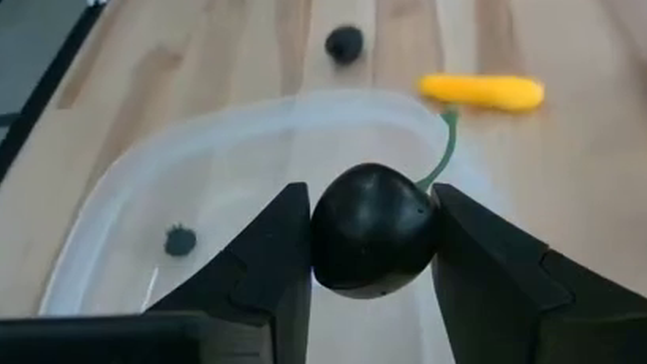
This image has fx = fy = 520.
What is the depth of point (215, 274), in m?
0.066
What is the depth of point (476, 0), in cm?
33.4
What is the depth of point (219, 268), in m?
0.068
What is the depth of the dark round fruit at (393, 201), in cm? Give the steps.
Real size ≈ 2.1 cm
Opposite edges: (327, 189), (437, 209)
Apparent size = sqrt((437 - 327)^2 + (209 - 189)^2) = 112 px
Depth = focal length * real size / apparent size = 520 * 2.1 / 112 = 9.8 cm
